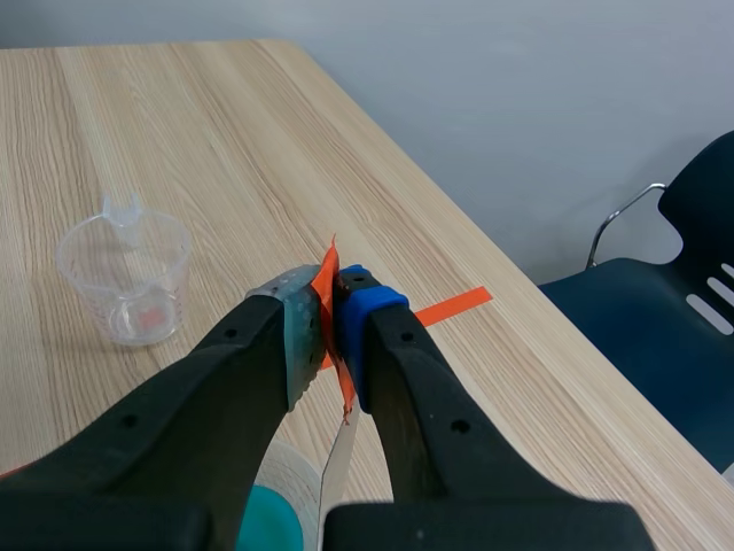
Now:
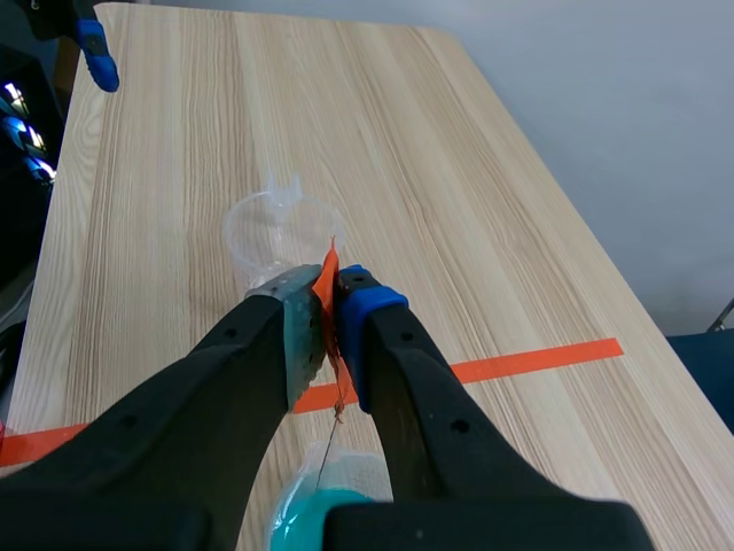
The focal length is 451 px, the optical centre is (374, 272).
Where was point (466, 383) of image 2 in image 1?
hidden
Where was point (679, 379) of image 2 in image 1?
[544, 308]
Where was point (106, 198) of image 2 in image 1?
out of view
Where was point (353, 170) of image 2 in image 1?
[208, 183]
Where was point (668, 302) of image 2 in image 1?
[549, 252]
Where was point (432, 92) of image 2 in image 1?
[280, 97]
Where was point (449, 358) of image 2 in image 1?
hidden
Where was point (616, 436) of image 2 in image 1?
[496, 371]
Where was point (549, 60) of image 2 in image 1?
[388, 51]
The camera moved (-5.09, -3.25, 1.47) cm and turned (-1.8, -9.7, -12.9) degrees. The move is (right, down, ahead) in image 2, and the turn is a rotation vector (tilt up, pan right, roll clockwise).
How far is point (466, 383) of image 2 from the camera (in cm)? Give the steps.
In image 1: hidden, so can't triangulate
Depth ≈ 40.5 cm
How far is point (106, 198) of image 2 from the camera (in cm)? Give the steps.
In image 1: out of view, so can't triangulate
Depth ≈ 44.6 cm
